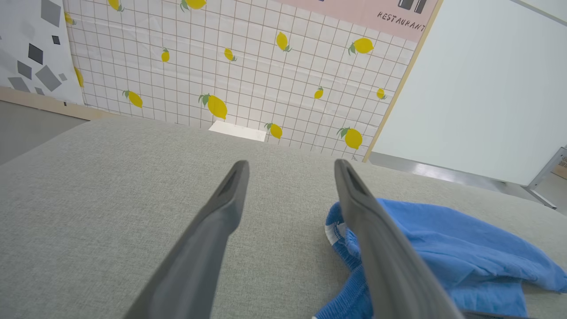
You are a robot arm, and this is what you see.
> For this photo, is point 399,29 or point 53,204 closer to the camera?
Looks like point 53,204.
> What's the depth of point 349,299 in this frame? Roughly is fine.
6 inches or so.
> Estimate the distance from the camera to point 95,180. Roughly is fine.
Close to 10 inches.
> What's the depth of point 318,183 in this frame? Roughly is fine.
About 13 inches from the camera.
> Give me the direct distance from point 53,204 to point 318,183. Roughly is fine.
I'd say 12 inches.
> Please report the distance between the lens and point 211,84. Roughly is fine.
It's roughly 33 inches from the lens.
> Compute the depth of point 248,29 in camera coordinates. Roughly is fine.
Looks like 29 inches.
> dist point 95,180 to point 248,29? Roughly is fine.
Roughly 27 inches in a straight line.
